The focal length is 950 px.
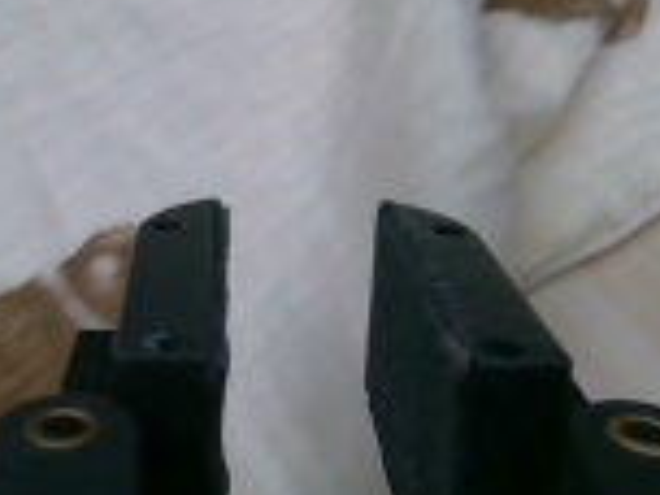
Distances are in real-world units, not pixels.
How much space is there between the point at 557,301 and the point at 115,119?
0.293 ft

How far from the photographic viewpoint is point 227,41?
19.5cm

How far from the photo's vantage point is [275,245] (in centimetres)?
17.0

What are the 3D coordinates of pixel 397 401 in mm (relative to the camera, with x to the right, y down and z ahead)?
(6, 14, 89)

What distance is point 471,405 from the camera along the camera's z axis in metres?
0.073

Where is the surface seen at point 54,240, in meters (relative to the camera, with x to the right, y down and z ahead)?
(-0.051, -0.001, 0.168)

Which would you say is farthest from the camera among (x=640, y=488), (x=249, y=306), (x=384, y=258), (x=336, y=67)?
(x=336, y=67)

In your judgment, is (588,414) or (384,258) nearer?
(588,414)

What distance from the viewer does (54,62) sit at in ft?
0.625

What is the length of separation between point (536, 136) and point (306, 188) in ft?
0.147

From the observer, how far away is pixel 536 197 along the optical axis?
177 mm

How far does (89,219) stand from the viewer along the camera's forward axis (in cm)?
17.1

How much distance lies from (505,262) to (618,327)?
0.82 inches

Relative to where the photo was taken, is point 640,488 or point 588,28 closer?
point 640,488

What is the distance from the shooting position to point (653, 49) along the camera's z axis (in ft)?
0.643

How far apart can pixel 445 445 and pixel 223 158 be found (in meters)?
0.112

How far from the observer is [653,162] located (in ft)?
0.595
